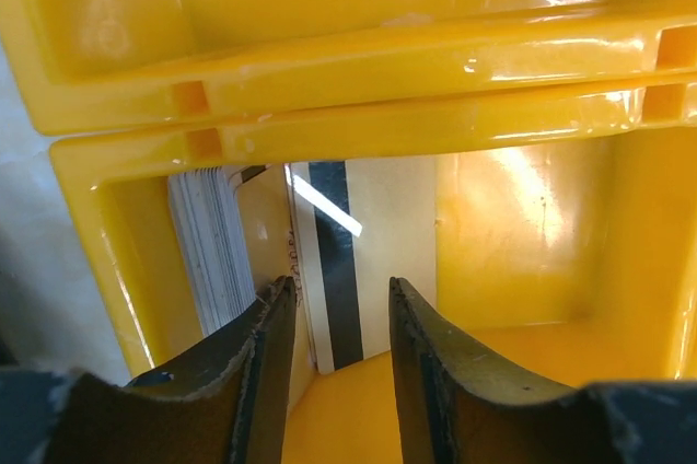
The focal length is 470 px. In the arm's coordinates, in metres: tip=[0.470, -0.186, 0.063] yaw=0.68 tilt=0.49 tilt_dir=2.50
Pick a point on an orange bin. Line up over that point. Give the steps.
Orange bin: at (525, 229)
Where the gripper would land: (349, 261)
Error right in the image ≈ 0.064 m
Error up in the image ≈ 0.007 m
Image right, in the arm's axes = (cos(yaw), sin(yaw)) = (cos(0.68), sin(0.68)) = (0.778, 0.629)
Image up, in the arm's axes = (-sin(yaw), cos(yaw)) = (-0.629, 0.778)
Move = error right * image right + error up * image up = 0.064 * (0.778, 0.629) + 0.007 * (-0.629, 0.778) = (0.045, 0.046) m
Target = tip + move = (0.470, -0.186) + (0.045, 0.046) = (0.515, -0.140) m
Distance to move = sqrt(0.045^2 + 0.046^2) = 0.064 m
Lined up before the move (within 0.02 m)? 0.064 >= 0.02, so no
